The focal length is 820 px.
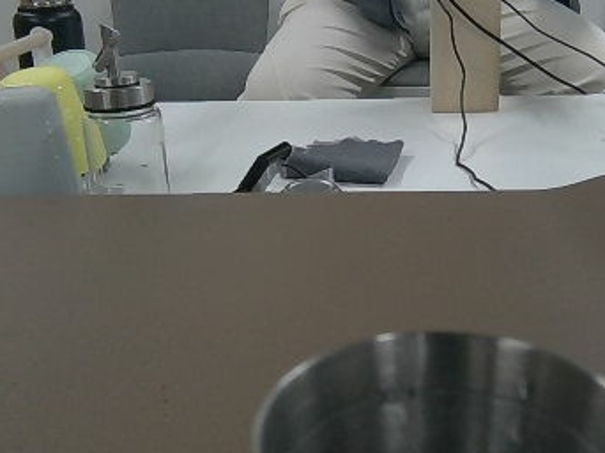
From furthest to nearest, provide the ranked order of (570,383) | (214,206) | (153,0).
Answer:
(153,0) > (214,206) > (570,383)

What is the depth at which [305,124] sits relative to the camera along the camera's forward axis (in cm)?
111.2

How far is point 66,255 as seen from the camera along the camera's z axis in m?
0.489

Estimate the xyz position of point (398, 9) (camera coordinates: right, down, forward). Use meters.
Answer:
(0.173, -0.391, 1.459)

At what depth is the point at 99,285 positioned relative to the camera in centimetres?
44.9

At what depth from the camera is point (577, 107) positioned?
3.703 ft

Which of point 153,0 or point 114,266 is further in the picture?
point 153,0

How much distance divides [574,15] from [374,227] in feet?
3.364

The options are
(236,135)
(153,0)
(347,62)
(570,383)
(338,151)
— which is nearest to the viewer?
(570,383)

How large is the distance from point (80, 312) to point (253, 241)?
111mm

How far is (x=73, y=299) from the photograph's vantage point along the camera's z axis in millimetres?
435

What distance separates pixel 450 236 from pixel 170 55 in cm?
191.1

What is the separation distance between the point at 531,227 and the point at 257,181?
37.1cm

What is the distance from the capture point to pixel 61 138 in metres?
0.640

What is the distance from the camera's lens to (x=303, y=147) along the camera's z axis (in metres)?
1.012

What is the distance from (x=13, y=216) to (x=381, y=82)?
3.272ft

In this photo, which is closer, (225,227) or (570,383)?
(570,383)

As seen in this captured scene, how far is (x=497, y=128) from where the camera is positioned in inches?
41.23

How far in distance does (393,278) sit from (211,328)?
0.100 metres

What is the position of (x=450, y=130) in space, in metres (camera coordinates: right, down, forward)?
(0.191, -0.125, 1.050)

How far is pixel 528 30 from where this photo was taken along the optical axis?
4.390ft

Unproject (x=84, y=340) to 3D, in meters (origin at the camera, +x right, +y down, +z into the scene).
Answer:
(-0.102, 0.053, 0.396)

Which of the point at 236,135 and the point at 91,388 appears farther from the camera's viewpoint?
the point at 236,135
